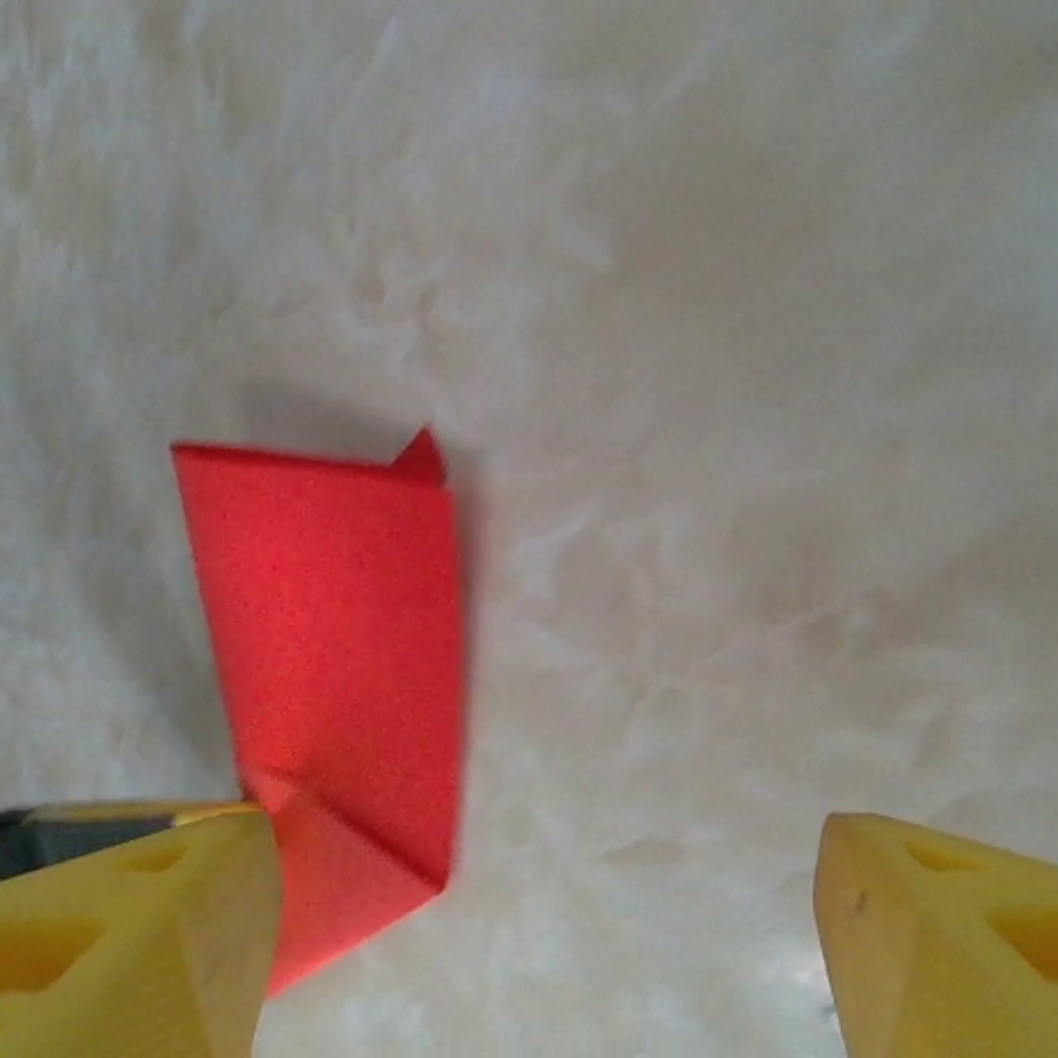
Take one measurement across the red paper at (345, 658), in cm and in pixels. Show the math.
Real size ≈ 12.2 cm
Edges: (309, 458), (393, 920)
Size in the image = √((393 − 309)² + (920 − 458)²) = 470 px
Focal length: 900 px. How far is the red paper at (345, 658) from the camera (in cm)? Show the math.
Distance from the camera = focal length × real size / size in the image = 900 × 12.2 / 470 = 23.4 cm
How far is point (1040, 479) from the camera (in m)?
0.12
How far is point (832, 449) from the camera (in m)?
0.14
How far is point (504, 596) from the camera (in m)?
0.20
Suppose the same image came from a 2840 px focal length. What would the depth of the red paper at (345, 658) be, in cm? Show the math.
Distance from the camera = focal length × real size / size in the image = 2840 × 12.2 / 470 = 73.7 cm
